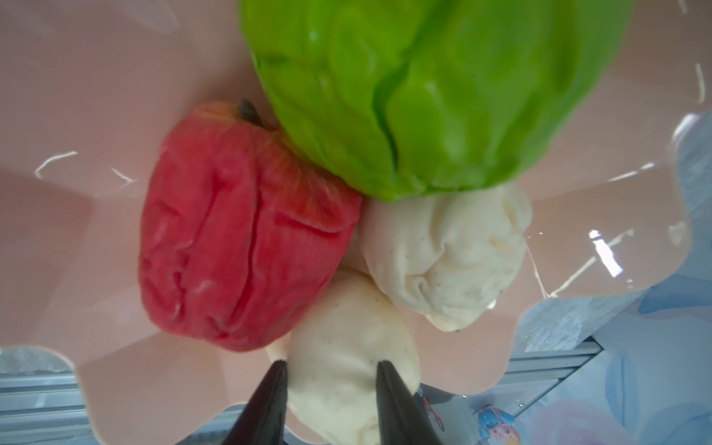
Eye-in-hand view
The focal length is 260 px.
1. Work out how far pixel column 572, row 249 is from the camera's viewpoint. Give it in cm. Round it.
13 cm
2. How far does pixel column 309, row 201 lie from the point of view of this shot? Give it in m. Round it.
0.07 m
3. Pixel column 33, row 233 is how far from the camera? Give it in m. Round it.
0.07 m
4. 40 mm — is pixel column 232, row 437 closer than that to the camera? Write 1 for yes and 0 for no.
0
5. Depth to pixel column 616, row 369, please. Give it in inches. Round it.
15 in
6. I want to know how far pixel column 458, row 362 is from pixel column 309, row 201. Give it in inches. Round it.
6 in
